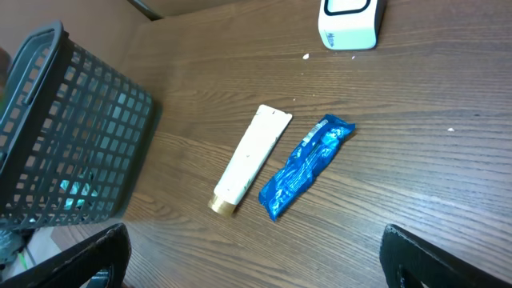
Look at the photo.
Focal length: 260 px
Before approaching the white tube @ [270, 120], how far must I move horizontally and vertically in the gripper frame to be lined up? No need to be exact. right: 3 cm, then down: 9 cm
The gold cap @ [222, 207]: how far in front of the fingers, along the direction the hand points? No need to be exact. around 29 cm
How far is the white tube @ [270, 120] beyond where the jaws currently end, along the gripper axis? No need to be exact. around 38 cm
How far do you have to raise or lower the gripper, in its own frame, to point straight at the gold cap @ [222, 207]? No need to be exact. down: 22 cm
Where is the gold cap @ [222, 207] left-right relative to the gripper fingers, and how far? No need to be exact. left: 6 cm
